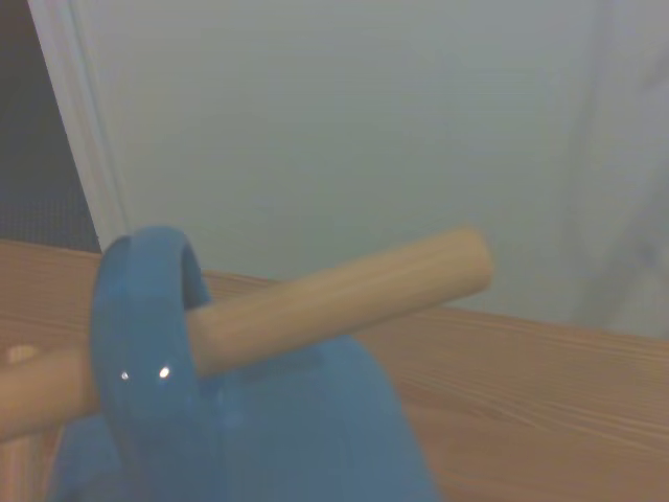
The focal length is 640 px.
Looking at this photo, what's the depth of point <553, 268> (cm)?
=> 69 centimeters.
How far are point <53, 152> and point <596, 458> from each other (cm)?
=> 190 centimeters.
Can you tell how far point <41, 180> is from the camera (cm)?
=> 179 centimeters.
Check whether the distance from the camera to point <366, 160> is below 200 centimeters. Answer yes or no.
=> Yes.
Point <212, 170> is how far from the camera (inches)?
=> 28 inches.
